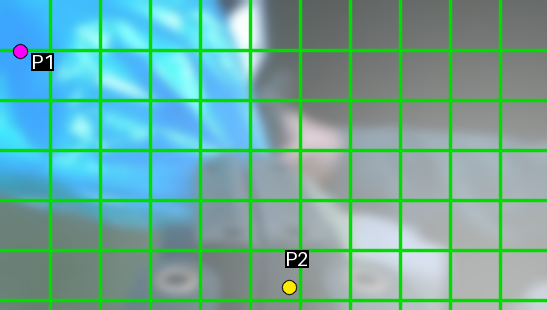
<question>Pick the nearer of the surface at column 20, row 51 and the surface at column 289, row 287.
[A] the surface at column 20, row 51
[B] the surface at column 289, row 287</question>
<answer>[B] the surface at column 289, row 287</answer>
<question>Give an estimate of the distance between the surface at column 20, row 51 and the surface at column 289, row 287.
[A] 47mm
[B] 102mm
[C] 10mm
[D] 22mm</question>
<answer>[B] 102mm</answer>
